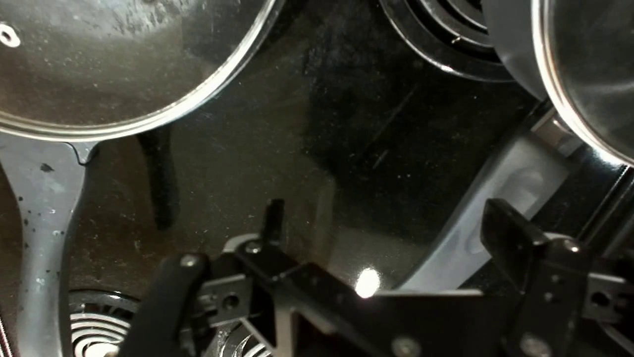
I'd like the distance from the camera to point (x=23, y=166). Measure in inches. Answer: 8.5 in
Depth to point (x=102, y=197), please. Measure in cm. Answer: 31.3 cm
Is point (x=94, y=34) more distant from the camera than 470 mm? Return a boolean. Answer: false
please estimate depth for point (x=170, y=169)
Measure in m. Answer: 0.296 m
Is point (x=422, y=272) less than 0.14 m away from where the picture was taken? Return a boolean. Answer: false
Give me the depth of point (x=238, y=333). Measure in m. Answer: 0.385 m
